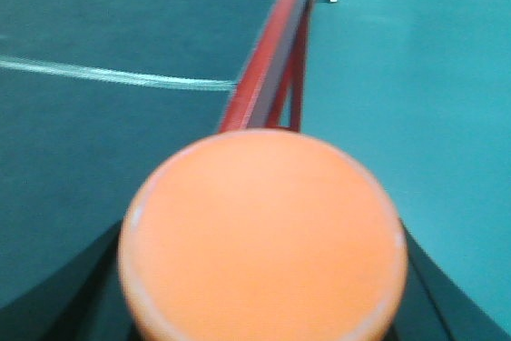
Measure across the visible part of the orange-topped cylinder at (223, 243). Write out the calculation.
Actual size: about 5.3 cm
Endpoints: (119, 243), (406, 243)
Apparent size = 406 - 119 = 287 px
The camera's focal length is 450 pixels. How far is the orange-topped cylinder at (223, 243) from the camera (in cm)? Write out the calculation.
Depth = focal length * actual size / apparent size = 450 * 5.3 / 287 = 8.3 cm
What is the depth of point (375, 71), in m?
2.080
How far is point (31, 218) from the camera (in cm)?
49.1
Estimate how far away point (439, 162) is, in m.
1.647
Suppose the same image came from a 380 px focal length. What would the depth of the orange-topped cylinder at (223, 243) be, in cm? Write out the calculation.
Depth = focal length * actual size / apparent size = 380 * 5.3 / 287 = 7.0 cm
